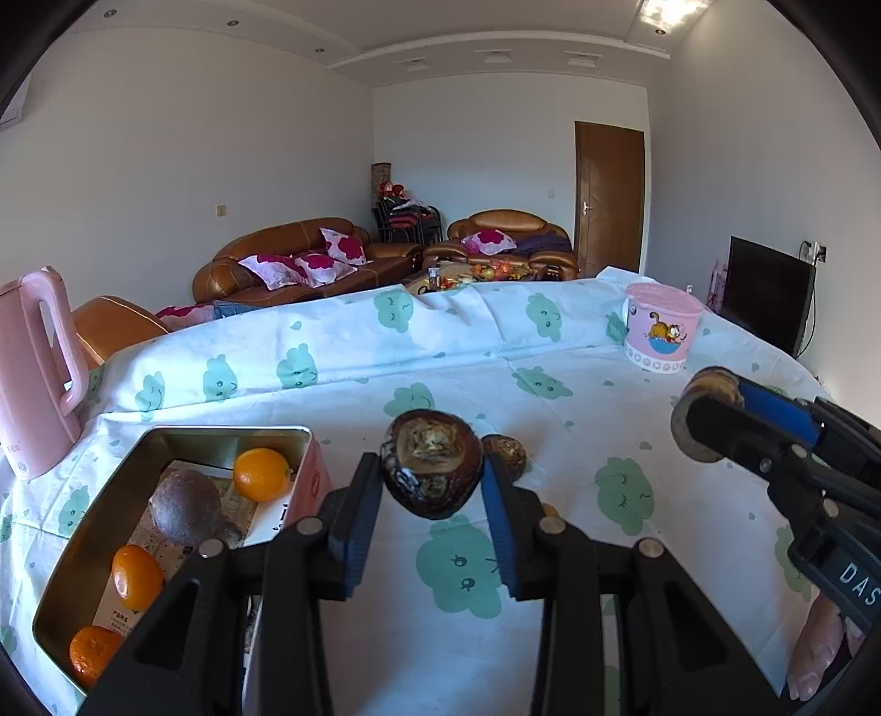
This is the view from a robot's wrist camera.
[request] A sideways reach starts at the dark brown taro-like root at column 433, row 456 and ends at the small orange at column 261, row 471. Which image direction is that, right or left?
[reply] Left
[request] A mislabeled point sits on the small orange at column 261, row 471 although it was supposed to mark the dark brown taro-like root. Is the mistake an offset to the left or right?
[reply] Left
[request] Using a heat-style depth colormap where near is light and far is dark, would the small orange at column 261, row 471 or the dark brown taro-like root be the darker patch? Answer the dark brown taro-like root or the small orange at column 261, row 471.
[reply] The small orange
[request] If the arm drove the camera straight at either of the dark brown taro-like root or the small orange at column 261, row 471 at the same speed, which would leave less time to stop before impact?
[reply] The dark brown taro-like root
